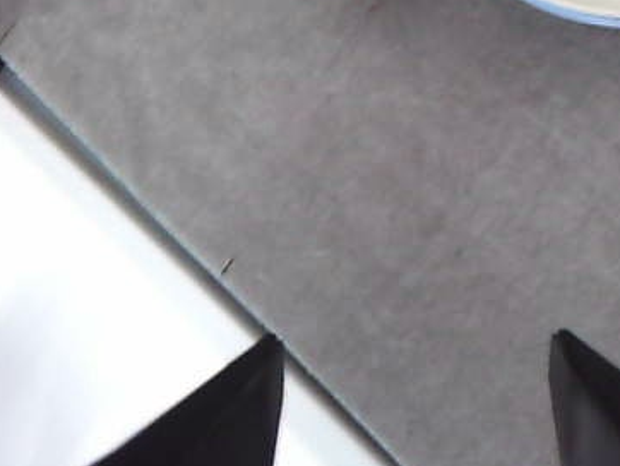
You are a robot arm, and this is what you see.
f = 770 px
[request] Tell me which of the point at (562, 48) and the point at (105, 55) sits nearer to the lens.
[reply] the point at (562, 48)
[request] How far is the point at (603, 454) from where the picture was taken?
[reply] 9.3 cm
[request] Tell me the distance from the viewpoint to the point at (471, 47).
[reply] 33.0 cm
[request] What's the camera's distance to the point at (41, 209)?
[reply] 42.5 cm
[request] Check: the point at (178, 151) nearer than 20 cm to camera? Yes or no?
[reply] no
